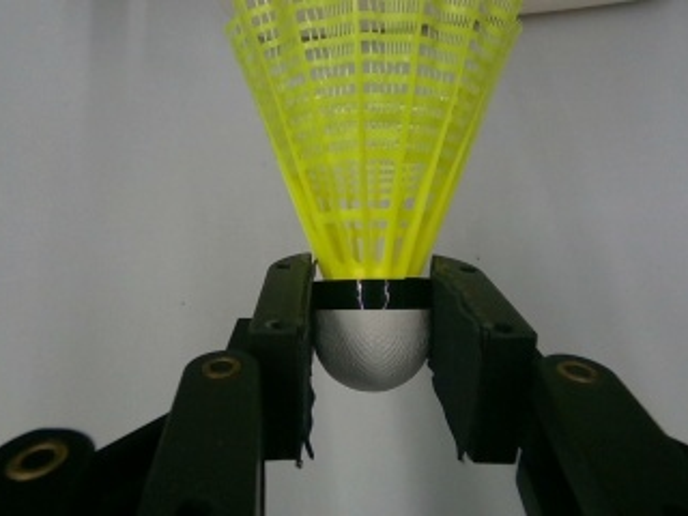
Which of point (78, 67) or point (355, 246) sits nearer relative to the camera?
point (355, 246)

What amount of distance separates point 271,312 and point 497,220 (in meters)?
0.157

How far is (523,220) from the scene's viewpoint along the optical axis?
21.0 centimetres

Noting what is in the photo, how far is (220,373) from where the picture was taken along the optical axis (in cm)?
6.7

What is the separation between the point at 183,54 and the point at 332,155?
0.203 meters

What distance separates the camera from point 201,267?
20.0 centimetres

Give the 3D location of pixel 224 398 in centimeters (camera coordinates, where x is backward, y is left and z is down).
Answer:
(-6.1, 1.6, 1.9)

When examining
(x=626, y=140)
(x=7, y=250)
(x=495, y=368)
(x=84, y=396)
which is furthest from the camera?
(x=626, y=140)

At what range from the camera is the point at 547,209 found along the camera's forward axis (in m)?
0.212

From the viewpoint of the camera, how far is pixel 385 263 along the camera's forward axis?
8.3 cm

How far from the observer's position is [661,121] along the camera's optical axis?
228 mm

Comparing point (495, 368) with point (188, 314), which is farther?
point (188, 314)

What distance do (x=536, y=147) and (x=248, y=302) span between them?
15.1 cm

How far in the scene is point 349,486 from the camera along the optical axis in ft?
0.565

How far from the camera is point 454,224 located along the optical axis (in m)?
0.209

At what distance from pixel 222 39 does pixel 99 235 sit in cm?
12.0

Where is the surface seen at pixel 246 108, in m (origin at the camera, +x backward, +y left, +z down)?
(-0.228, 0.048, -0.074)

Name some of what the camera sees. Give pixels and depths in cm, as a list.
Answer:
- white rounded cork [370,347]: 8.1 cm
